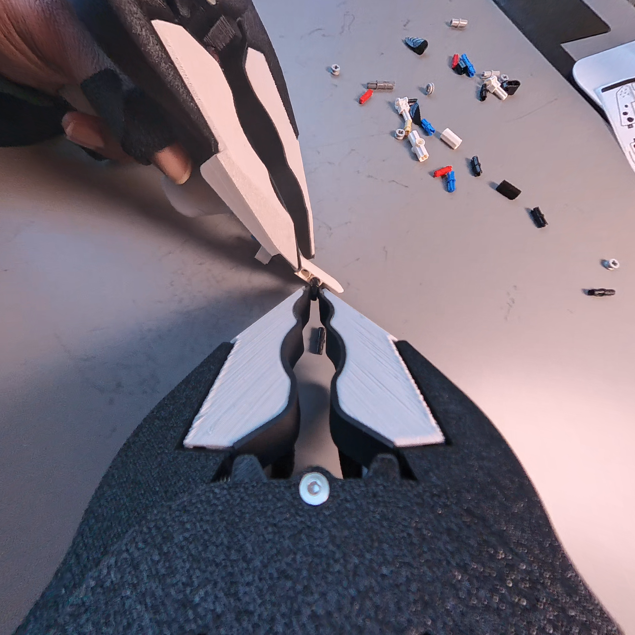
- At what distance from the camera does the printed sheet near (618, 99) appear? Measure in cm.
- 24.4 cm
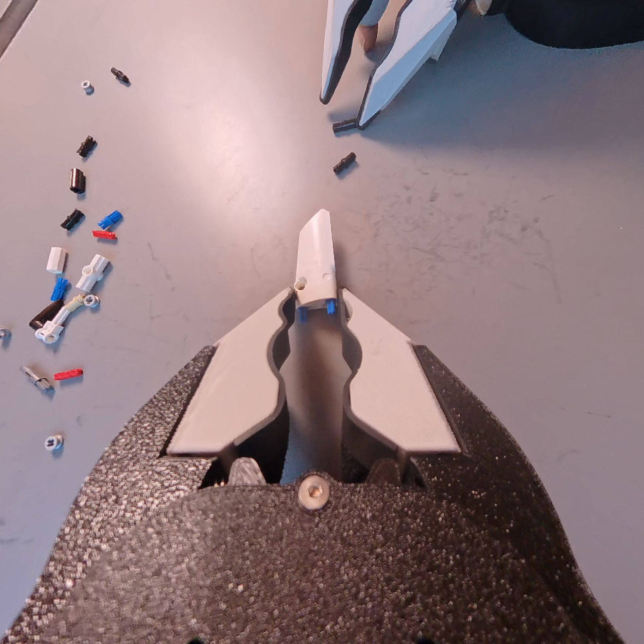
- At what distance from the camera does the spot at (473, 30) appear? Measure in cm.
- 18.6 cm
